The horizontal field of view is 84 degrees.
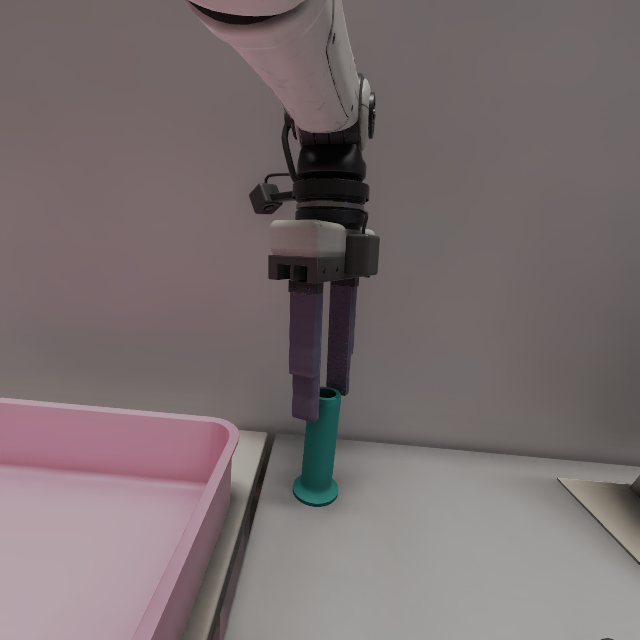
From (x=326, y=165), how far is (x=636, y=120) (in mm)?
381

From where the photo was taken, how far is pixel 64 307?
463mm

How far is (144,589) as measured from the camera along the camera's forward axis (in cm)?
26.4

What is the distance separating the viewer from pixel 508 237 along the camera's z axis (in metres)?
0.433

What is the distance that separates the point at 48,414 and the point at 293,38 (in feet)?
1.308

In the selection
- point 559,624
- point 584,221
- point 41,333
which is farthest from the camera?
point 41,333

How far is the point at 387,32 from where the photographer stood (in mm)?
387

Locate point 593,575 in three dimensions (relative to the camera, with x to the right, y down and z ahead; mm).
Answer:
(243, 227, 316)

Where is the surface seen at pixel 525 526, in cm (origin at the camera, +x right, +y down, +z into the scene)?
(21.1, 21.2, 36.5)

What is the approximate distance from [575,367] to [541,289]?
0.390 ft

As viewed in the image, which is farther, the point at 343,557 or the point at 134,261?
the point at 134,261

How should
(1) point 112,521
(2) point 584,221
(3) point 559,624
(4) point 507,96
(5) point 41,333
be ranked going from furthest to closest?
(5) point 41,333 → (2) point 584,221 → (4) point 507,96 → (1) point 112,521 → (3) point 559,624

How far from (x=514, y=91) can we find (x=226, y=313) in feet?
1.390

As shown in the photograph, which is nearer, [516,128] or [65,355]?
[516,128]

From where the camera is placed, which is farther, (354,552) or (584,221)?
(584,221)

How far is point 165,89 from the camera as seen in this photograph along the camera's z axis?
0.403m

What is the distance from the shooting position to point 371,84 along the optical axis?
1.307ft

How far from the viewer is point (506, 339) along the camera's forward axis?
0.462 m

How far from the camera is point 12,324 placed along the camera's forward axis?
0.470m

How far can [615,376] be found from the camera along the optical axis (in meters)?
0.471

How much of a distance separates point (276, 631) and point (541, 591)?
0.722 ft

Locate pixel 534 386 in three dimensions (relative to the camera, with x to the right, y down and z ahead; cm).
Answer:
(28.7, 8.9, 47.6)

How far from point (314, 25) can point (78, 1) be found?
16.67 inches
